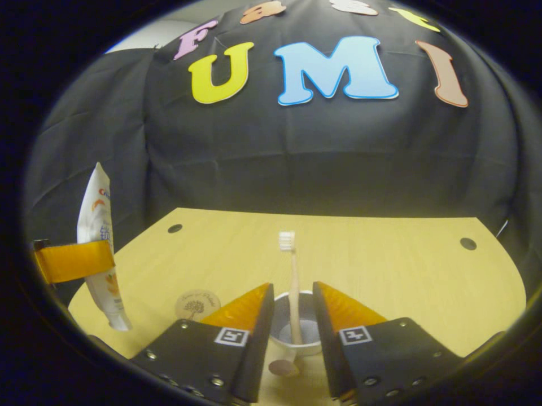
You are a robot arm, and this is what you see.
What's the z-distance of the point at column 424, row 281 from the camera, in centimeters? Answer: Roughly 20.0 cm
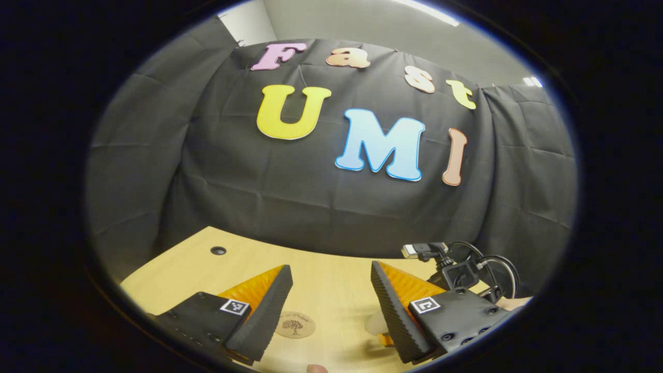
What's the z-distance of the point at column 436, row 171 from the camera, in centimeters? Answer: Roughly 72.1 cm
